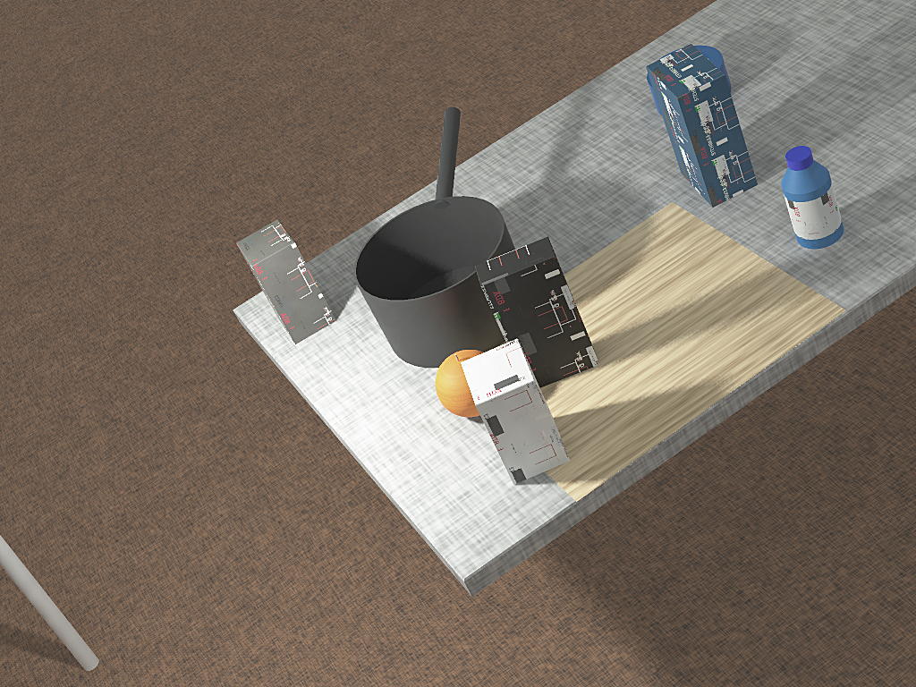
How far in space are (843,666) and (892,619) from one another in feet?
0.33

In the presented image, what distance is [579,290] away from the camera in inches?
80.11

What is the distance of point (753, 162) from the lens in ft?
6.91

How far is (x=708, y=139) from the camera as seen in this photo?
200.6cm

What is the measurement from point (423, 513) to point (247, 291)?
1670 millimetres

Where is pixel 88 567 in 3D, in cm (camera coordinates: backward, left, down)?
(-293.7, 66.9, 40.6)

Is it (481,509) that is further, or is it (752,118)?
(752,118)

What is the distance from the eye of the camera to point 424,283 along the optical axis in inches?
84.74

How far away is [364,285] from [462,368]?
0.23 metres

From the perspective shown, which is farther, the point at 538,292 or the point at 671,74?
the point at 671,74

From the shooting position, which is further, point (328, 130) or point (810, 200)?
point (328, 130)

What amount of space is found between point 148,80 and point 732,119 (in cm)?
266.9

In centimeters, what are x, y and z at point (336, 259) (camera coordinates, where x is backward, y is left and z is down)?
(-228.0, 17.0, -11.7)

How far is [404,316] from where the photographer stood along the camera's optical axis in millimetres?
1967

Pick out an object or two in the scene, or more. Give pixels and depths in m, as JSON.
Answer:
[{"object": "pot", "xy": [432, 265], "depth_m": 2.144}, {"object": "box", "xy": [514, 411], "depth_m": 1.755}]

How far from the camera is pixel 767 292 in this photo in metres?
1.91

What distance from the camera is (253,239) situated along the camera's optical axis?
83.73 inches

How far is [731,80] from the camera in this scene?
2.27 m
